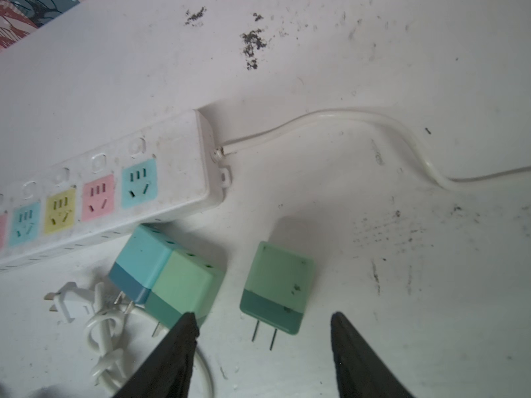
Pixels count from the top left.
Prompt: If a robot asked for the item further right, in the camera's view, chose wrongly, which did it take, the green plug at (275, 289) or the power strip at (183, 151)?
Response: the power strip

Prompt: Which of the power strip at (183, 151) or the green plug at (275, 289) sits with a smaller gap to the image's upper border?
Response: the power strip

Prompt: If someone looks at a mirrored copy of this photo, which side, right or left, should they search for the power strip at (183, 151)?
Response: right

